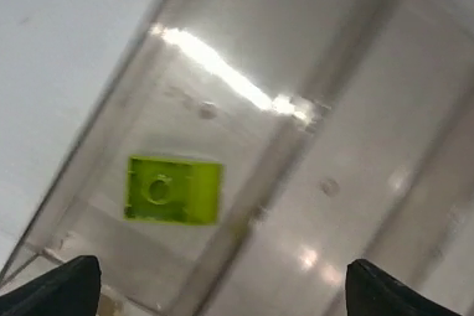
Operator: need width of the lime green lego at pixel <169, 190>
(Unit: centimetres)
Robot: That'd be about 3.1 cm.
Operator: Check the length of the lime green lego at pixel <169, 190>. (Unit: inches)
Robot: My estimate is 1.8 in.
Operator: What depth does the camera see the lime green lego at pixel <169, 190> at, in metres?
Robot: Its depth is about 0.233 m.
